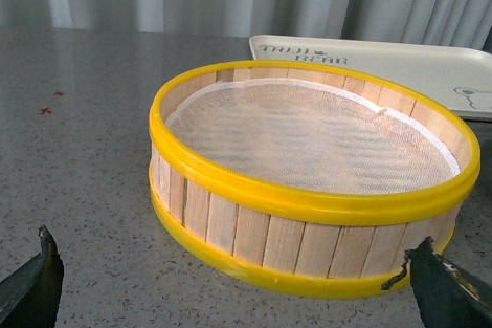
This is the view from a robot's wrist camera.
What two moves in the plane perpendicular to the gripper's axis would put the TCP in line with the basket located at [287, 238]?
Right: 3.9 cm / down: 6.8 cm

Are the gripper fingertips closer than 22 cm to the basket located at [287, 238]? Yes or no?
Yes

